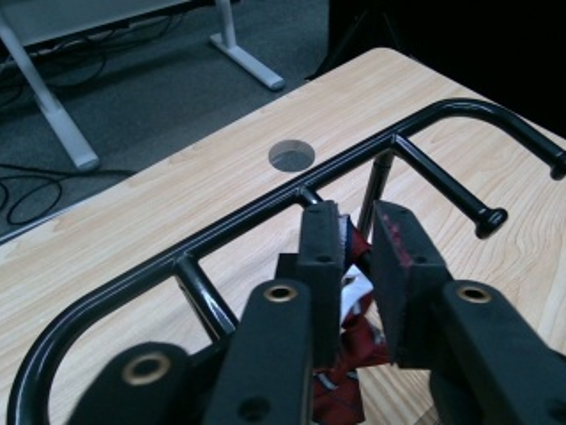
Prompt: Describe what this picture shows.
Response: A dark gripper is positioned around dark red patterned fabric with a white patch, beside a black metal rack on a light wooden table.

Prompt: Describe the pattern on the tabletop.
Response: Light wood grain

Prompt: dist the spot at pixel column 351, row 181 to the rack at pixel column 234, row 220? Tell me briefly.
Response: Best guess: 276 mm.

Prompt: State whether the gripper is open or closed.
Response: The gripper is partly open, with a gap between its jaws.

